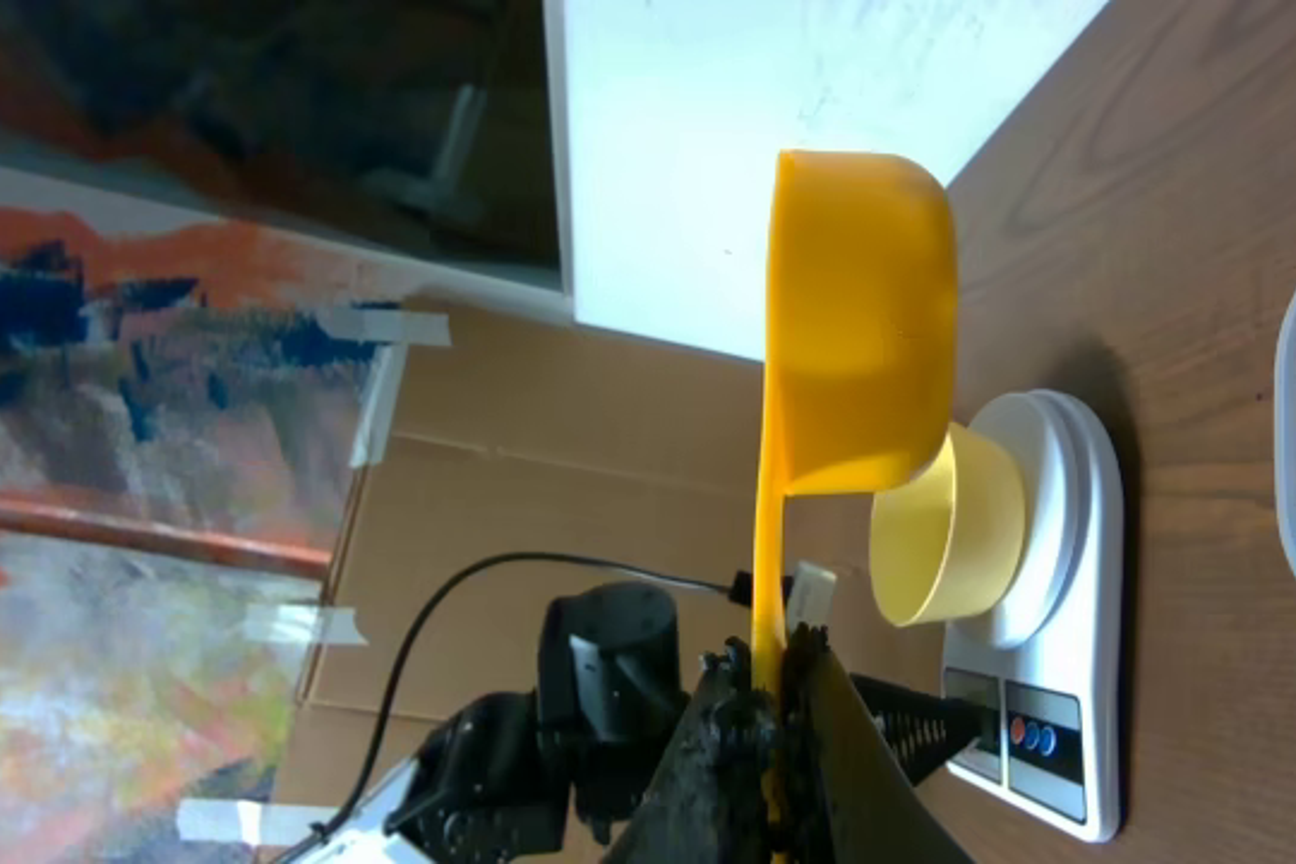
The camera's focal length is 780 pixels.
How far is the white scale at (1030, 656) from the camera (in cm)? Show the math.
True size ≈ 21.2 cm
Edge pixels: (1031, 811), (1035, 391)
Apparent size = √((1035 - 1031)² + (811 - 391)²) = 420 px
Distance = focal length · true size / apparent size = 780 · 21.2 / 420 = 39.4 cm
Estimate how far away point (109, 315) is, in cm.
110.1
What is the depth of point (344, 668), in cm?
106.8
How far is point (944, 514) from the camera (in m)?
0.478
